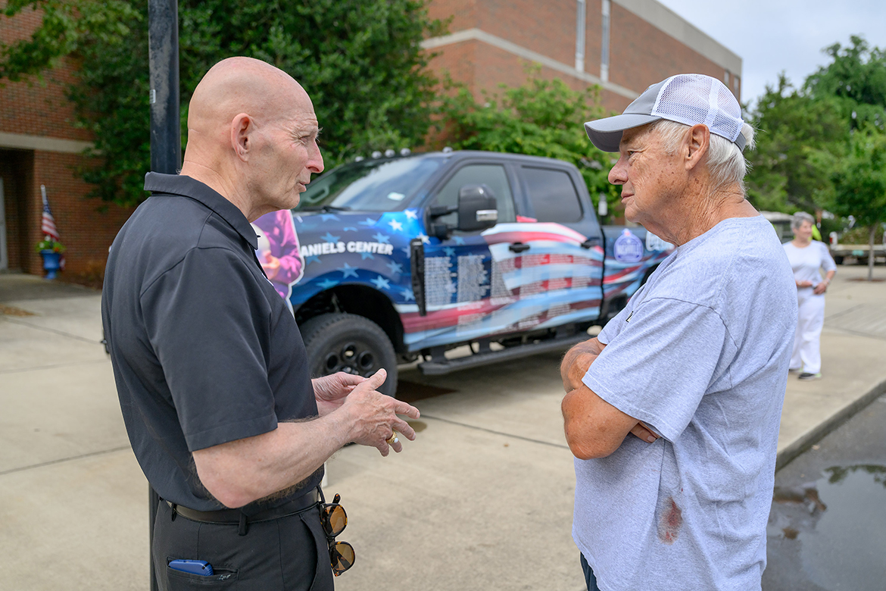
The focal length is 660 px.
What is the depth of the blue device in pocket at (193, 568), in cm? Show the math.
Edge pixels: (168, 566), (213, 568)
Physical span ≈ 9.7 cm
Span in the image = √((213 - 168)² + (568 - 566)²) = 45 px
Depth = focal length · physical span / span in the image = 660 · 9.7 / 45 = 142.3 cm
